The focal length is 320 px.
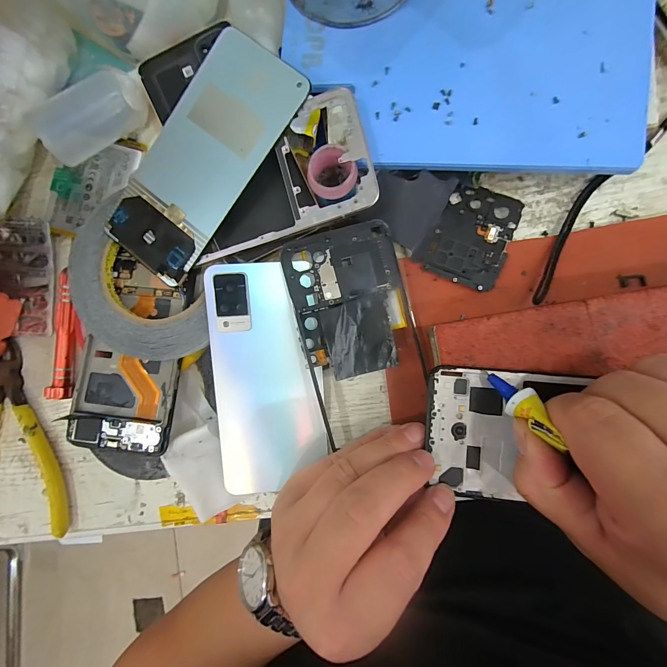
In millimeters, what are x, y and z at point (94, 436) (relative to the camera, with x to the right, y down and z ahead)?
(-161, 70, 216)

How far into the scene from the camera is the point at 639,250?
0.660 ft

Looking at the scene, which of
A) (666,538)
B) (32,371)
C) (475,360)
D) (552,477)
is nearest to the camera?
(666,538)

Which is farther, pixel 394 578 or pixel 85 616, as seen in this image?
pixel 85 616

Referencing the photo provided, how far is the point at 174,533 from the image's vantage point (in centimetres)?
105.8

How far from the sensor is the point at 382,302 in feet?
0.667

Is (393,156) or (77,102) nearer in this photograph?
(393,156)

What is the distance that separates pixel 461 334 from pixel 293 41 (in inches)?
8.60

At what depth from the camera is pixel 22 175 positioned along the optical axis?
245 mm

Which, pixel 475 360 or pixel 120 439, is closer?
pixel 475 360

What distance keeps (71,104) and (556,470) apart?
1.188 feet

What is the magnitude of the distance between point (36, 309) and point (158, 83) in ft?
0.629

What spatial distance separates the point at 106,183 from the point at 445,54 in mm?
251

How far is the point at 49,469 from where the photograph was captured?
0.786ft

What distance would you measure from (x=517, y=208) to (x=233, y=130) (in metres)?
0.188

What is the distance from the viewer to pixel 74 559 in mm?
1096

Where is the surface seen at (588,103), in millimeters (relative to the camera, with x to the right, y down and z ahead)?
(149, -135, 187)

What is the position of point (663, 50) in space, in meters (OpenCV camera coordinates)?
(0.213, -0.182, 0.206)

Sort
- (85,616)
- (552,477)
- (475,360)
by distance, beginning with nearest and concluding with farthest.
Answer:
1. (552,477)
2. (475,360)
3. (85,616)

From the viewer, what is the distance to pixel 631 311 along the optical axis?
0.570 feet

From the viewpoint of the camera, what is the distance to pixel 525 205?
21.4 centimetres

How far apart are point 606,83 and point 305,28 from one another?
186 millimetres

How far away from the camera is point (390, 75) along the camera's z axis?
0.200 meters
